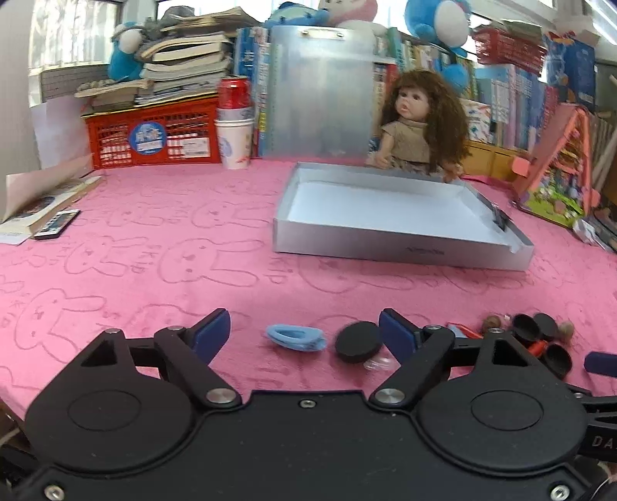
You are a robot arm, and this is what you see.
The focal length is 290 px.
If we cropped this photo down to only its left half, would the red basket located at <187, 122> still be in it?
yes

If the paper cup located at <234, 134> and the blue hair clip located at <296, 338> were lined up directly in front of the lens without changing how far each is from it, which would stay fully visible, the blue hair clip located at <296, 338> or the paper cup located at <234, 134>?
the blue hair clip

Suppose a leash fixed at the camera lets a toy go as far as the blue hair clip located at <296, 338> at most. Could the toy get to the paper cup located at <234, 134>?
no

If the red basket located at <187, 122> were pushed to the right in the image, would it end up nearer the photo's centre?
yes

